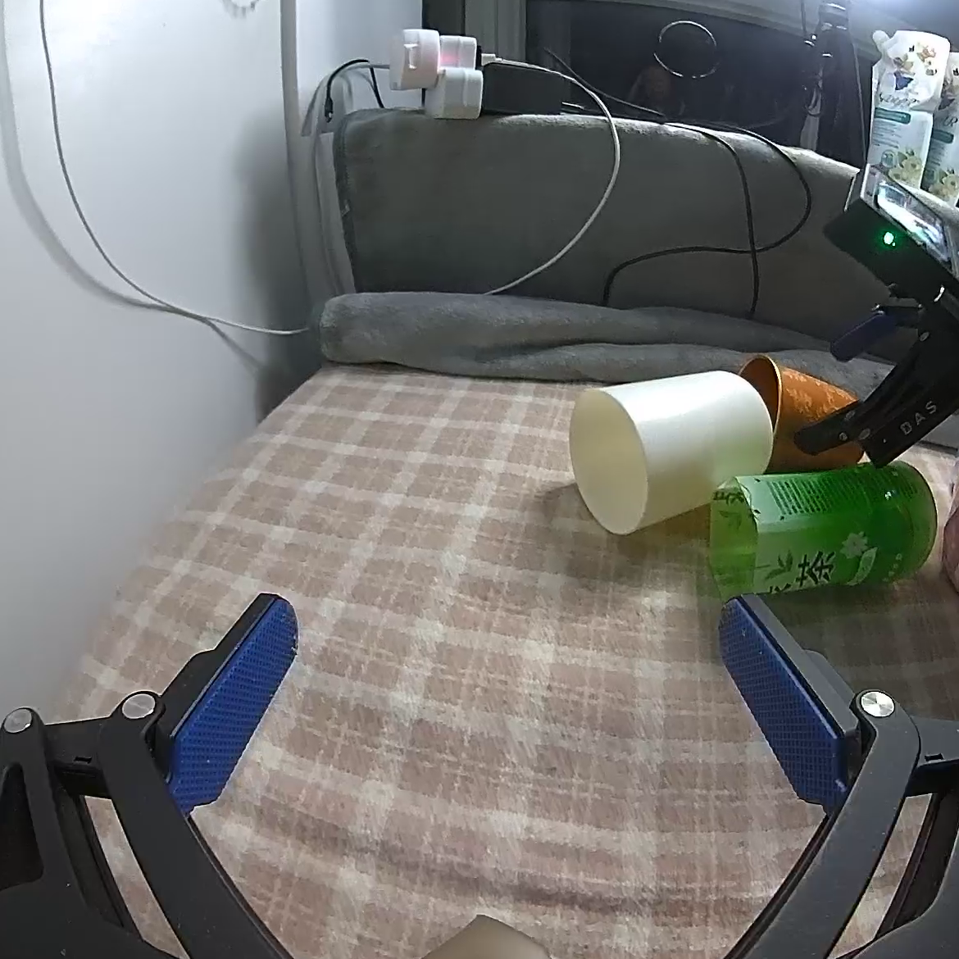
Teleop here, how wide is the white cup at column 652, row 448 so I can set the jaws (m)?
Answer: 0.064
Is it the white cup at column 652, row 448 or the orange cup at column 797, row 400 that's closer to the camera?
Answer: white cup
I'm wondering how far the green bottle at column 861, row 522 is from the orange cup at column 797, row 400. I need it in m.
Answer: 0.091
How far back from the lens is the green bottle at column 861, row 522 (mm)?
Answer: 180
